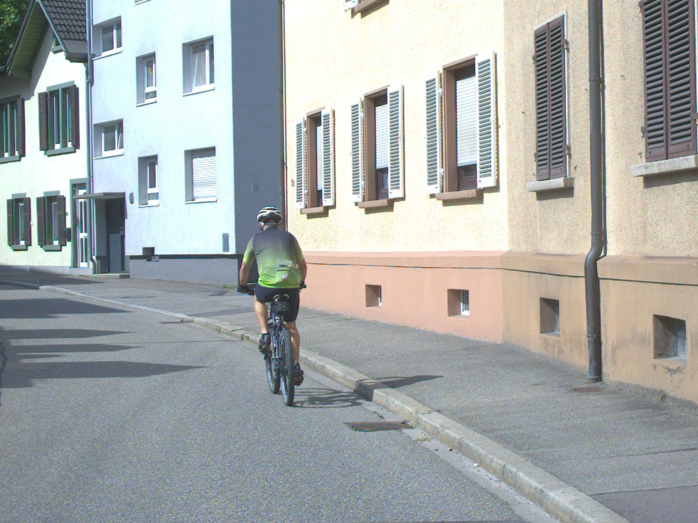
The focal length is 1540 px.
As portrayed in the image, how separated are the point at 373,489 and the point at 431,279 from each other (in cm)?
1082

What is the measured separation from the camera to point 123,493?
8.96 m

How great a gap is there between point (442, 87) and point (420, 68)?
1.07 metres

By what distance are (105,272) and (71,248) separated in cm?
331

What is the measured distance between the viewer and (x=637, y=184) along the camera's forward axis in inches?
504

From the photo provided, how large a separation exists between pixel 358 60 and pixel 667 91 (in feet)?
39.2

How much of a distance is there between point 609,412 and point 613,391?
5.15 ft

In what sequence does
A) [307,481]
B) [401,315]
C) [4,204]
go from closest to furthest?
1. [307,481]
2. [401,315]
3. [4,204]

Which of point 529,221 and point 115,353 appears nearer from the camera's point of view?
point 529,221

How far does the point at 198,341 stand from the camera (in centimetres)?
2126

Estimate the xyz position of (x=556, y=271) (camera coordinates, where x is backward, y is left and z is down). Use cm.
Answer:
(-1516, -204, 10)

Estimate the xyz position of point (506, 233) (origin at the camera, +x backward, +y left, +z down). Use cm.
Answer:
(-1755, -179, -32)

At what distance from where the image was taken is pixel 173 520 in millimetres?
8186

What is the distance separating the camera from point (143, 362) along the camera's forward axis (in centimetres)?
1802

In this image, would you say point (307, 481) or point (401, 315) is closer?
point (307, 481)

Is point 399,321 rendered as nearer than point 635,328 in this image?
No

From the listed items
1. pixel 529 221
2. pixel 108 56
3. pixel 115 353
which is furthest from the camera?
pixel 108 56

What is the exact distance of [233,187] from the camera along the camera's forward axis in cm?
3891

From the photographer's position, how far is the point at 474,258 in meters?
18.3

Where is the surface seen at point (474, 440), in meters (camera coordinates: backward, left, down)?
(-10.66, -0.86, 1.23)

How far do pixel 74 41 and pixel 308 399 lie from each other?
3683 cm

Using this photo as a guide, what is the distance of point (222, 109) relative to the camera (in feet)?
129

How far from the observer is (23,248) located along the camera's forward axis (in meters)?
52.2
